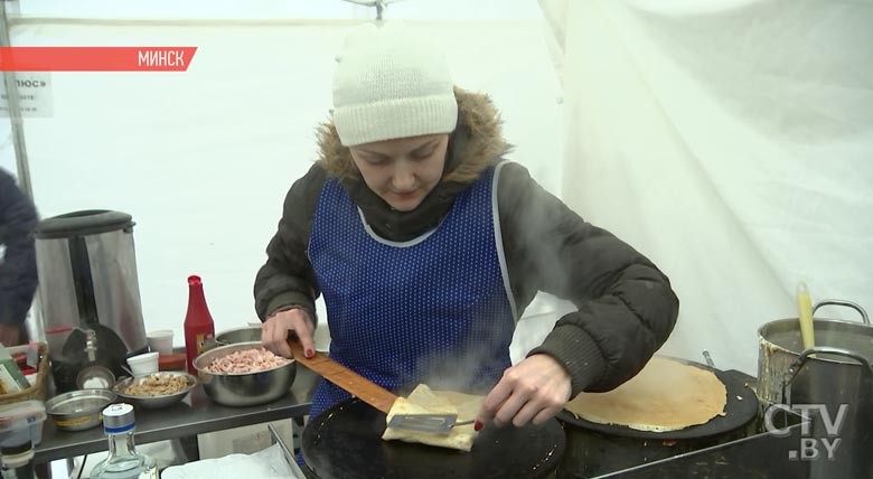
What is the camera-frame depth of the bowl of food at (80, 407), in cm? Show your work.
Edge pixels: (46, 412), (115, 398)
Physical span parallel to the image plane ≈ 19.2 cm
Span in pixels = √((115 − 46)² + (412 − 398)²) = 70 px
Focal length ≈ 600 px
Depth = focal length × physical span ÷ span in pixels = 600 × 19.2 ÷ 70 = 164.6 cm
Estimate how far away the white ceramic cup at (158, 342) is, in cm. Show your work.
Edge pixels: (146, 337), (173, 337)
Physical span parallel to the image plane ≈ 8.9 cm
Span in pixels = 173 − 146 = 27 px
Depth = focal length × physical span ÷ span in pixels = 600 × 8.9 ÷ 27 = 197.8 cm
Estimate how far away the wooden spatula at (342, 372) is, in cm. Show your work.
Edge pixels: (288, 345), (392, 406)
Physical span parallel to the image plane ≈ 22.8 cm
Span in pixels = √((392 − 288)² + (406 − 345)²) = 121 px
Depth = focal length × physical span ÷ span in pixels = 600 × 22.8 ÷ 121 = 113.1 cm
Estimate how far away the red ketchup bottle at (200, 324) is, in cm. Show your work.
Edge pixels: (188, 276), (195, 373)
Physical span parallel to the image plane ≈ 30.8 cm
Span in pixels = √((195 − 188)² + (373 − 276)²) = 97 px
Depth = focal length × physical span ÷ span in pixels = 600 × 30.8 ÷ 97 = 190.5 cm
